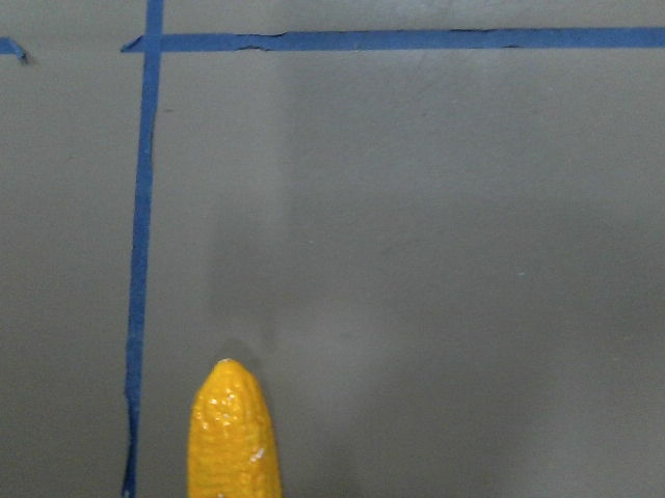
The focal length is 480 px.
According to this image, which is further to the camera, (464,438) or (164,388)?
(164,388)

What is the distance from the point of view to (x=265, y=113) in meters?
0.258

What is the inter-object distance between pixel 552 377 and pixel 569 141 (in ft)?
0.384

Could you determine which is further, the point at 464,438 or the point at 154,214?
the point at 154,214

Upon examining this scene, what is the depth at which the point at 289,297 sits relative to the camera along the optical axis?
0.836 feet

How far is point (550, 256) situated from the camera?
0.238 metres

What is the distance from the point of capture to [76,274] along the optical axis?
271 mm

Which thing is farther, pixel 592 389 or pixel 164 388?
pixel 164 388

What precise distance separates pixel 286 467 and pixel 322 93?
0.199 meters

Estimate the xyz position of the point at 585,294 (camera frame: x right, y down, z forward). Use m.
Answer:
(0.124, 0.023, 0.236)

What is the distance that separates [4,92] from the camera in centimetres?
27.8

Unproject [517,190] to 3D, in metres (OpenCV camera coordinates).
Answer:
(0.092, -0.029, 0.240)

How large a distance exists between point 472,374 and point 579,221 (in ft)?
0.303

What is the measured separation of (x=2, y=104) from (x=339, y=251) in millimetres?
215

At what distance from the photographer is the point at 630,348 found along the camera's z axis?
0.766 feet

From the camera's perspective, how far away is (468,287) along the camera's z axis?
24.3 cm

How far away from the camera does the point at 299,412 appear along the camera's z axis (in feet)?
0.831

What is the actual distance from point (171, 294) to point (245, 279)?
0.043 m

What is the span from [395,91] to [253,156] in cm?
8.2

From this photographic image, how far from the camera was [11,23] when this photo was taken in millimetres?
278

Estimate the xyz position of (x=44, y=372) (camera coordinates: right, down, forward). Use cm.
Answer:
(-16.5, 7.2, 27.3)
